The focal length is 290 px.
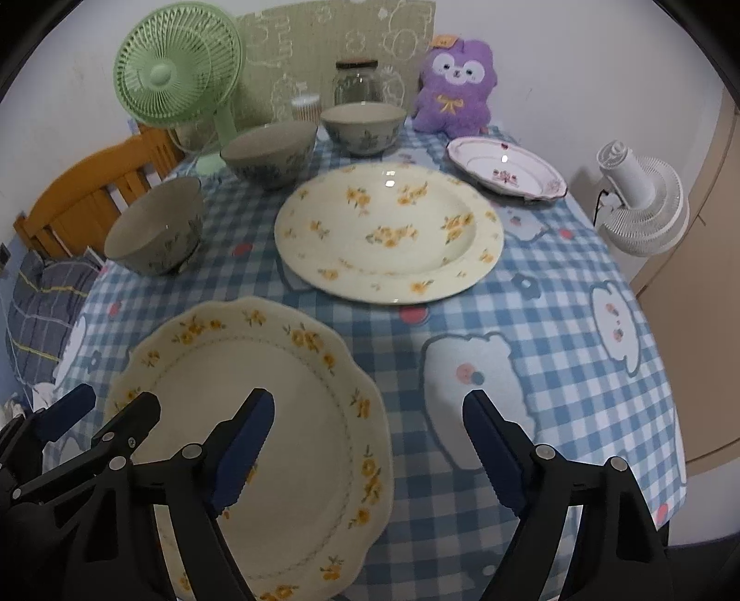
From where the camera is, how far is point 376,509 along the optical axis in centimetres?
11.9

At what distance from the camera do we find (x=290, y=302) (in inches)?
9.09

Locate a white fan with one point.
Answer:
(642, 208)

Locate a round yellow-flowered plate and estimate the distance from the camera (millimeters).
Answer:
[388, 235], 264 millimeters

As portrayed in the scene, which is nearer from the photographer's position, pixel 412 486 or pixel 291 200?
pixel 412 486

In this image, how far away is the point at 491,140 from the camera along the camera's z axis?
0.357 m

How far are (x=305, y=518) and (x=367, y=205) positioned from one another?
0.932 feet

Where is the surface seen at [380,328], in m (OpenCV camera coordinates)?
(0.010, 0.008, 0.216)

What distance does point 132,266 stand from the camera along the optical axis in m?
0.198

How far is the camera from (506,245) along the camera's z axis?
0.262 m

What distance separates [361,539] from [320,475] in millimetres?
48

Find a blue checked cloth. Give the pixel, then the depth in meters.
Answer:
[533,324], 0.211 meters

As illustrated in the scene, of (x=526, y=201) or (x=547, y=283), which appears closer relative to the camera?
(x=547, y=283)

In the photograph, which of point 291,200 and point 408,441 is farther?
point 291,200

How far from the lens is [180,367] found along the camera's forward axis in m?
0.183

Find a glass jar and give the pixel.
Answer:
[355,83]

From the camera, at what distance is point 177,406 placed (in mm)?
171

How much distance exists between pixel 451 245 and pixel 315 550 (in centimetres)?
25.5

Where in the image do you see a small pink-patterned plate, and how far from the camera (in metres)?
(503, 165), 0.354 metres

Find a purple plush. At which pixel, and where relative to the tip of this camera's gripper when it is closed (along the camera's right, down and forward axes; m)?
(458, 87), offset (0.150, -0.418, 0.211)

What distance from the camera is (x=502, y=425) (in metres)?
0.081

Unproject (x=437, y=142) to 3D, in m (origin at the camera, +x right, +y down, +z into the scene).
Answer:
(0.113, -0.284, 0.390)

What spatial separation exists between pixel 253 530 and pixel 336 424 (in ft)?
0.300
